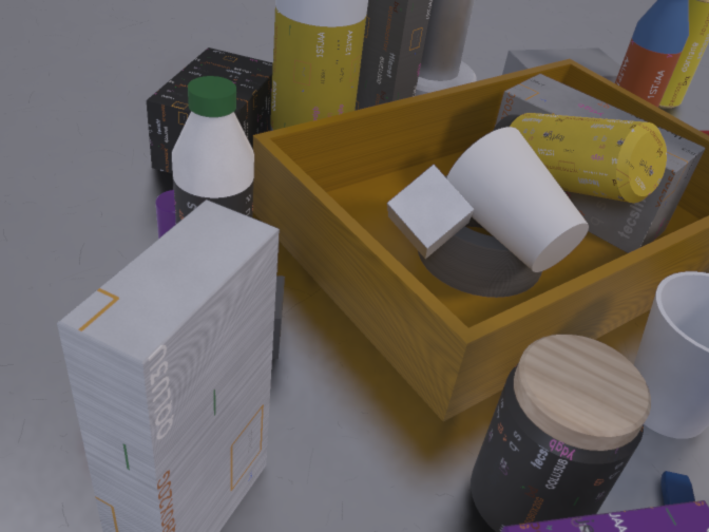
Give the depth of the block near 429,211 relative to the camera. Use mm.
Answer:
509 millimetres.
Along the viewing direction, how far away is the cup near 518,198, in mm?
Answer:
504 millimetres.
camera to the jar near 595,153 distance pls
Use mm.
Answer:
536 millimetres.
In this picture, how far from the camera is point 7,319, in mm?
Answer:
503 millimetres.
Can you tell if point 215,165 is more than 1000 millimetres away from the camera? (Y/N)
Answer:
N.
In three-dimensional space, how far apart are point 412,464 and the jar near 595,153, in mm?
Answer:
266 millimetres.
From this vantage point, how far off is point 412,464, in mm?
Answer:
449 millimetres.
